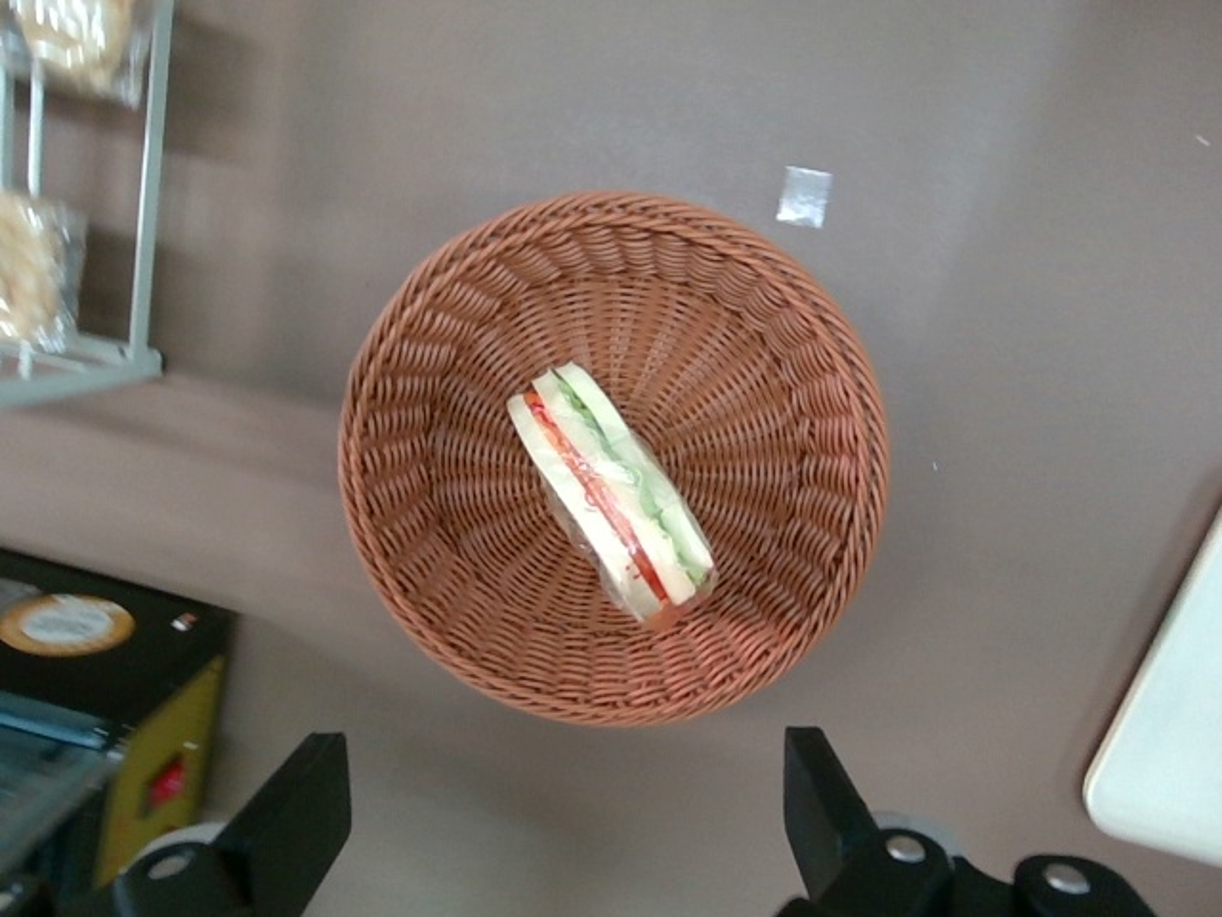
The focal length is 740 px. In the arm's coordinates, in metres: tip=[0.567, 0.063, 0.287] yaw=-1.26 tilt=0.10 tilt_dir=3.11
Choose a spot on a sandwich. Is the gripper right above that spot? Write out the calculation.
Sandwich: pixel (608, 493)
Spot straight below the gripper: (603, 464)
Offset right in the image ~ 0.003 m
Offset up in the image ~ -0.011 m
Image right, in the arm's axes = (cos(yaw), sin(yaw)) = (cos(-1.26), sin(-1.26)) = (0.306, -0.952)
Image up, in the arm's axes = (-sin(yaw), cos(yaw)) = (0.952, 0.306)
Move = offset right * image right + offset up * image up = 0.003 * (0.306, -0.952) + (-0.011) * (0.952, 0.306) = (-0.010, -0.006) m
Target = tip + move = (0.567, 0.063) + (-0.010, -0.006) = (0.557, 0.057) m
Length of the move = sqrt((-0.010)**2 + (-0.006)**2) = 0.012 m
Lined up (within 0.02 m)? 0.012 < 0.02, so yes
